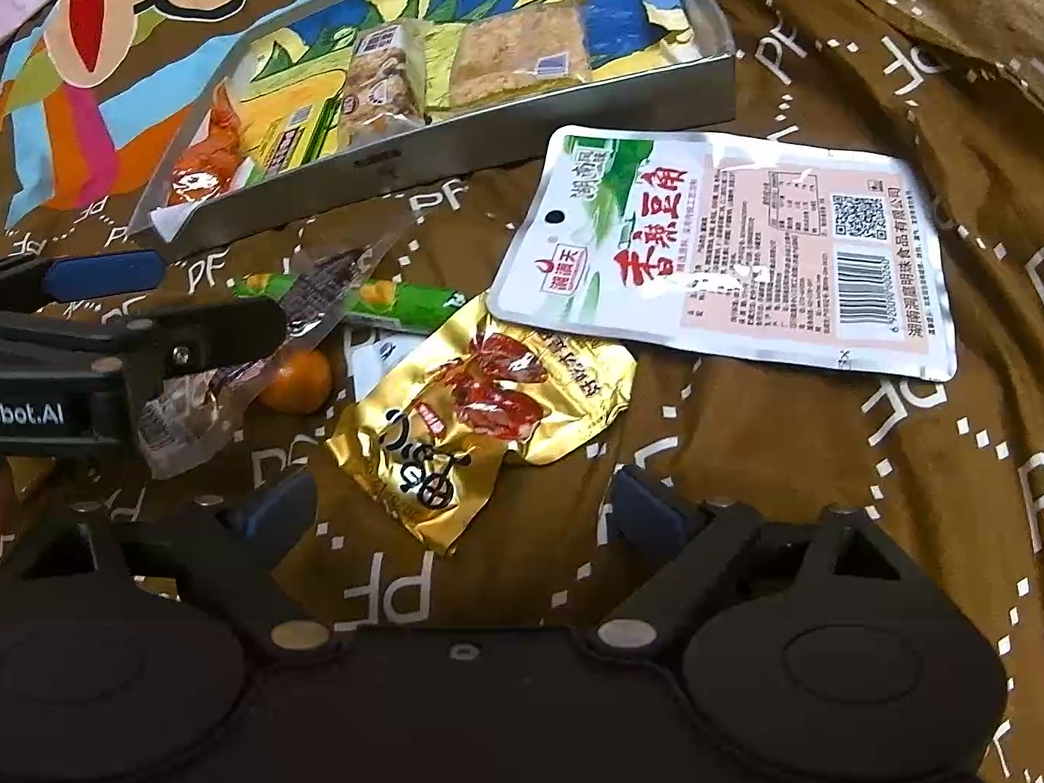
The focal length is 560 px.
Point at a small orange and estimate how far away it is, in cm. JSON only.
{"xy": [298, 382], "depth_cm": 20.9}
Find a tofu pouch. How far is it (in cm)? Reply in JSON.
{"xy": [727, 251], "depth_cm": 16.9}
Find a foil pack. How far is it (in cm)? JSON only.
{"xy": [480, 414], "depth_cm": 17.5}
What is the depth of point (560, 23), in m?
0.27
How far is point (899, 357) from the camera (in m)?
0.13
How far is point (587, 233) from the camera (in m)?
0.19
